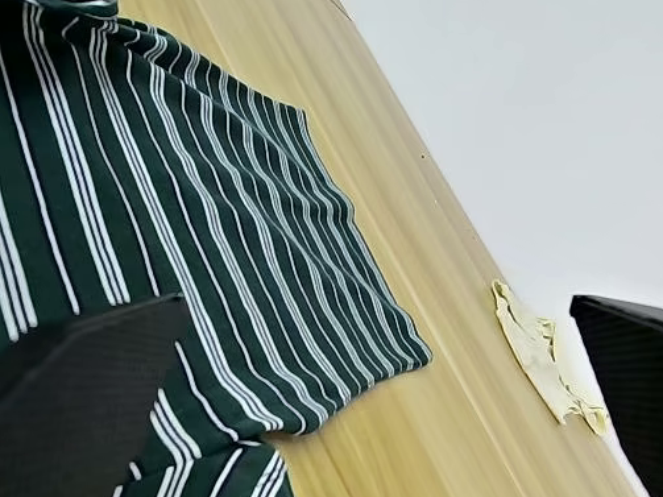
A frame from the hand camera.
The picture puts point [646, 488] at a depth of 6.5 centimeters.
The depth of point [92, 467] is 6.2 centimeters.
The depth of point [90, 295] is 16.7 centimeters.
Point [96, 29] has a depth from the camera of 24.6 centimeters.
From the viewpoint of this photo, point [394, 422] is 27.6 centimeters away.
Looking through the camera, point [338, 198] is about 40.3 centimeters away.
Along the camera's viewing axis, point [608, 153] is 64.1 centimeters out.
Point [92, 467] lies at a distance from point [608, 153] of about 77.5 centimeters.
